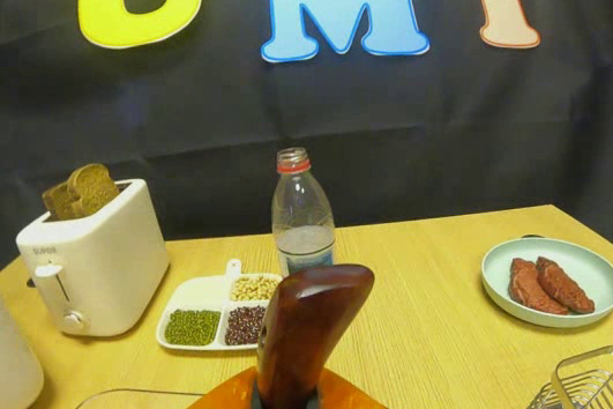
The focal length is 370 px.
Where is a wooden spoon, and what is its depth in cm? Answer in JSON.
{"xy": [307, 315], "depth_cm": 9.1}
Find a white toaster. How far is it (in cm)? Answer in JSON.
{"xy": [94, 269], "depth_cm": 38.0}
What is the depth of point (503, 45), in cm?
63.0
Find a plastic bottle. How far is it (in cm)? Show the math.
Pixel: (301, 224)
Edges: (271, 215), (329, 203)
Size in the image = √((329 - 271)² + (215 - 203)²) = 59 px
Actual size ≈ 5.7 cm
Depth = focal length × actual size / size in the image = 370 × 5.7 / 59 = 35.7 cm
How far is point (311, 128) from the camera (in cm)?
71.9
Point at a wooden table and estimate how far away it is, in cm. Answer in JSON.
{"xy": [439, 356], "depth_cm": 32.9}
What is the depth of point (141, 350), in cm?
39.2
